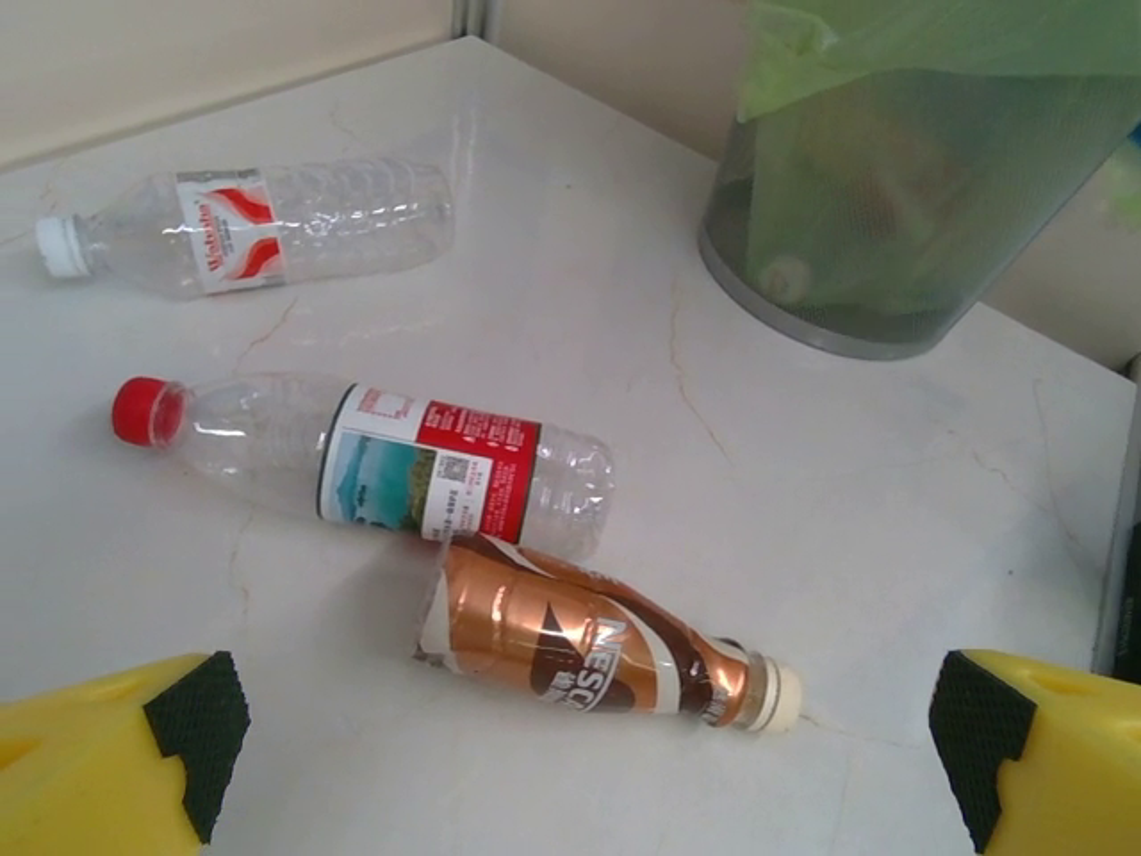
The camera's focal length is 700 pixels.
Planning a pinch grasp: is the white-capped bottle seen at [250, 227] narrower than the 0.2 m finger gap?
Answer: yes
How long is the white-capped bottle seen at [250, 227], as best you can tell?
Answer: I make the white-capped bottle seen at [250, 227] about 0.226 m.
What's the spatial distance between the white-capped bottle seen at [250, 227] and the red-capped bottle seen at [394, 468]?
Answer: My estimate is 0.187 m.
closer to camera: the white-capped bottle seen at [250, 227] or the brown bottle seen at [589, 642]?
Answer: the brown bottle
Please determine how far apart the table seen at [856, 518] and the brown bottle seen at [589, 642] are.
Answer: Roughly 0.213 m.
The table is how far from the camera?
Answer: 0.404 m, roughly.
